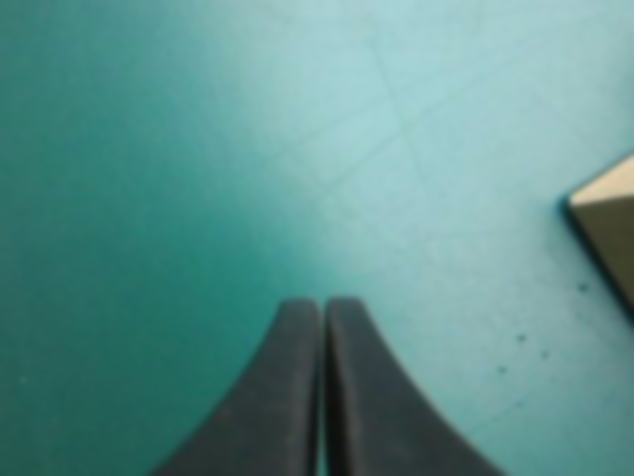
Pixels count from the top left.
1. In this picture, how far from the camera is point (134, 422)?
273 mm
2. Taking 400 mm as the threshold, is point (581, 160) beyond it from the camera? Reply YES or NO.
NO
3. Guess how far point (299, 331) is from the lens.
104 mm
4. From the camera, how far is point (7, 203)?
272 mm
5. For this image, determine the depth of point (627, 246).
251 mm
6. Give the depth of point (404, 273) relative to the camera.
273 mm
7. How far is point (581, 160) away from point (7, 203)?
220 mm
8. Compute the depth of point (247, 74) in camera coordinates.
272 mm
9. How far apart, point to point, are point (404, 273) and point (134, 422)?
114 mm
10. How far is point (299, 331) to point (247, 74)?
187 mm
